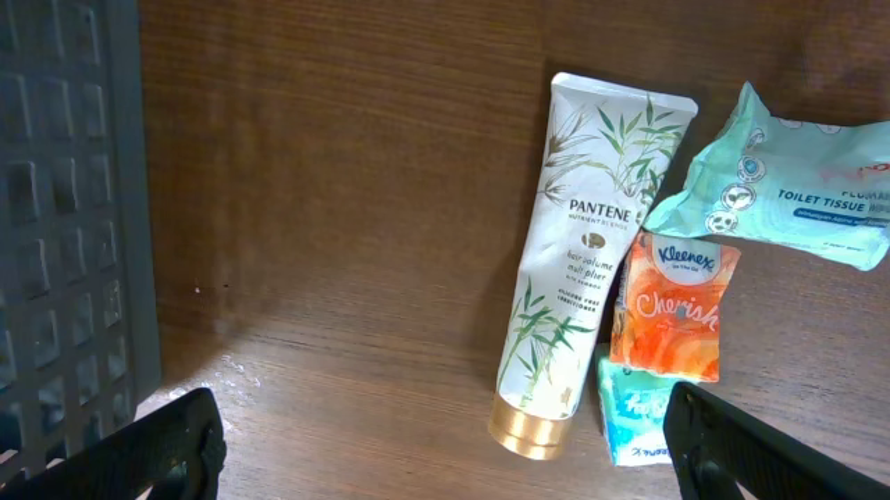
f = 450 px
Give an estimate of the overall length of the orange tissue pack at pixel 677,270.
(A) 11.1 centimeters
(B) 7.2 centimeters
(B)

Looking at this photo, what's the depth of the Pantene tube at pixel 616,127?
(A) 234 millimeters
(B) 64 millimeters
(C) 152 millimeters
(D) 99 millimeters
(A)

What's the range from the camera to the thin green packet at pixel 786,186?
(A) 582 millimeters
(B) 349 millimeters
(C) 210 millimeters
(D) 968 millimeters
(C)

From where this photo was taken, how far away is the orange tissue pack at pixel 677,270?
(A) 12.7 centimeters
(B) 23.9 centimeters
(B)

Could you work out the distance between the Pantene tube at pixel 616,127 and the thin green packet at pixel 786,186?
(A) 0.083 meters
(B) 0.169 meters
(A)

